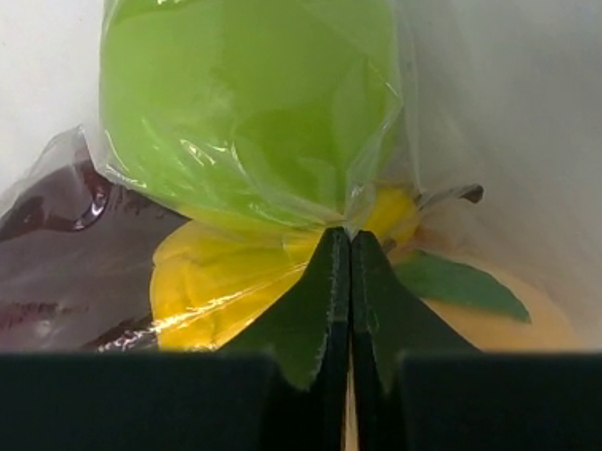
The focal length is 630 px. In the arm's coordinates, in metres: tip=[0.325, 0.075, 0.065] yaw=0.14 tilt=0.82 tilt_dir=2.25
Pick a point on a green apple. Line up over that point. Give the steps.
Green apple: at (250, 82)
Where the gripper would land: (436, 198)
Gap right in the image ~ -0.018 m
Gap up in the image ~ 0.039 m
Image right, in the arm's axes = (cos(yaw), sin(yaw)) = (cos(0.14), sin(0.14)) = (0.990, 0.140)
Image up, in the arm's axes = (-sin(yaw), cos(yaw)) = (-0.140, 0.990)
Move = gap right * image right + gap up * image up = -0.018 * (0.990, 0.140) + 0.039 * (-0.140, 0.990) = (-0.023, 0.036) m
New position = tip + move = (0.325, 0.075) + (-0.023, 0.036) = (0.302, 0.111) m
Length of the move = sqrt((-0.023)**2 + 0.036**2) = 0.043 m
Lined up already (within 0.02 m)? 0.043 >= 0.02, so no
